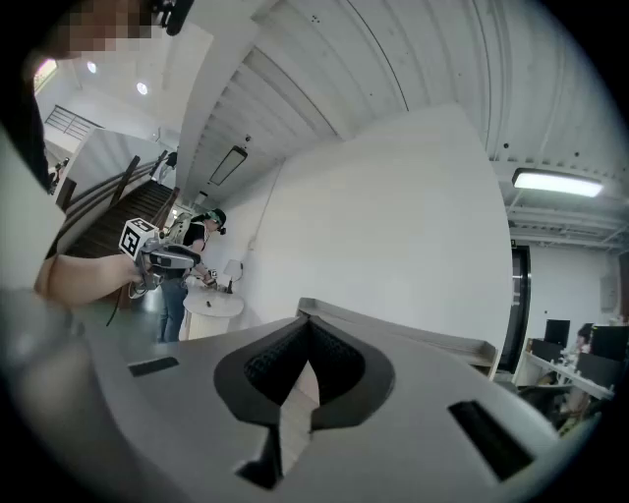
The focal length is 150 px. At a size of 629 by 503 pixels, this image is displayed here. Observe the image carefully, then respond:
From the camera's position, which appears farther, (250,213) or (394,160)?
(250,213)

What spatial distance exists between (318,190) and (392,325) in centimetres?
108.3

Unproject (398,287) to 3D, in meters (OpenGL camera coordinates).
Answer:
(0.395, -0.186, -0.614)

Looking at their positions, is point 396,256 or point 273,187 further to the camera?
point 273,187

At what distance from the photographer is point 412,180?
28.00 inches

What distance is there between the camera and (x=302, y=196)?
4.319 feet

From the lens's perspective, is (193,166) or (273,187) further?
(193,166)

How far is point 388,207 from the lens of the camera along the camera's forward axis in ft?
2.501

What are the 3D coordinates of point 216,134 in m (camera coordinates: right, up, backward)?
(-1.267, 1.495, -1.467)

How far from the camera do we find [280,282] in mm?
1132

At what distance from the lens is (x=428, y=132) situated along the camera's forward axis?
70.2 cm

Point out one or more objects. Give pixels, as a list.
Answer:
- long tube light [555,182]

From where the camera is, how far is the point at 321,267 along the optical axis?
3.045 ft

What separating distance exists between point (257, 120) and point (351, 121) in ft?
3.321

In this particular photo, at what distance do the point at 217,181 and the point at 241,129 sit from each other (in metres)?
1.015

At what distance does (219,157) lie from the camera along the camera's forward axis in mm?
1950

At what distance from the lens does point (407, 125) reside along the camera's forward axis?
0.818 m

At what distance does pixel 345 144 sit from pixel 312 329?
4.908ft
